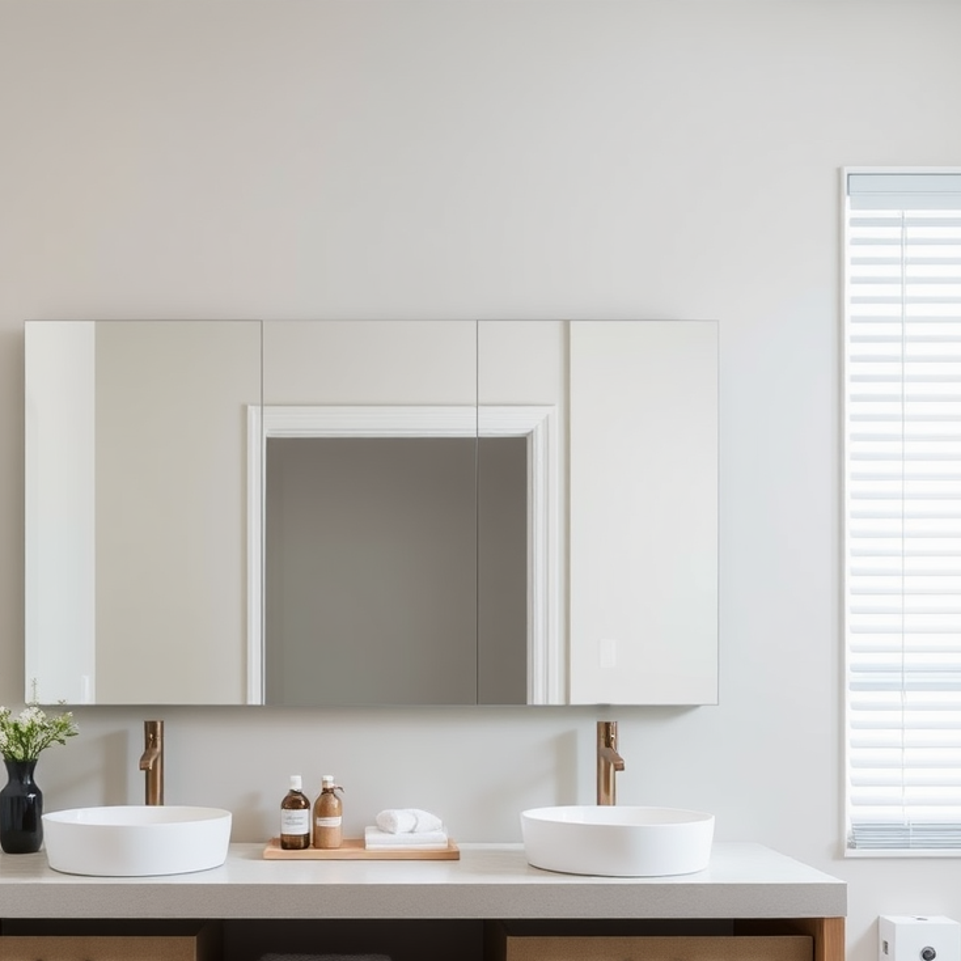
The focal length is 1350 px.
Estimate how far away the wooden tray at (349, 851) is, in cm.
248.0
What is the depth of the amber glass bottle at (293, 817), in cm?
251.0
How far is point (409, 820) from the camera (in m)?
2.559
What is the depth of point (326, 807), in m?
2.537
